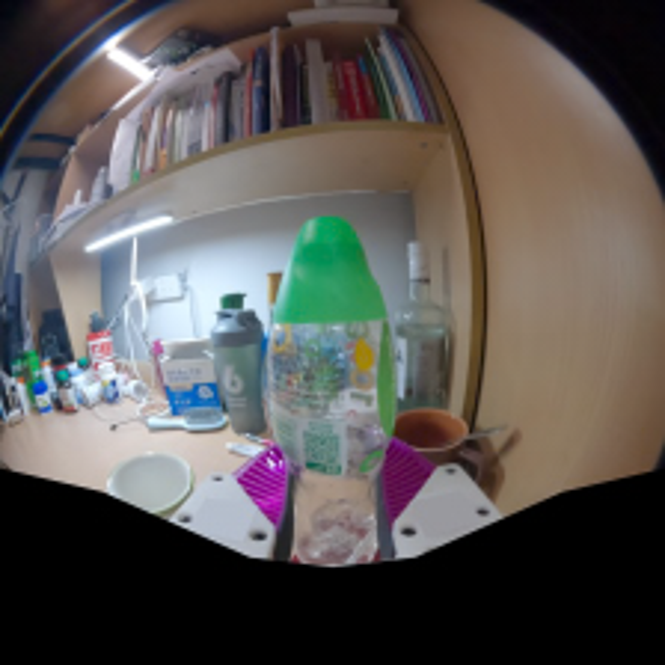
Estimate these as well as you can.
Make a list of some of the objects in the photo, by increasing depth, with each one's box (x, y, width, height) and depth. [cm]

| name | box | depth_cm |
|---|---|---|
| white bowl | [107, 451, 86, 63] | 19.0 |
| brown ceramic mug | [395, 407, 89, 74] | 30.8 |
| clear glass bottle | [395, 240, 56, 173] | 34.6 |
| gray shaker bottle | [211, 294, 56, 139] | 38.4 |
| white power socket | [151, 273, 33, 30] | 68.3 |

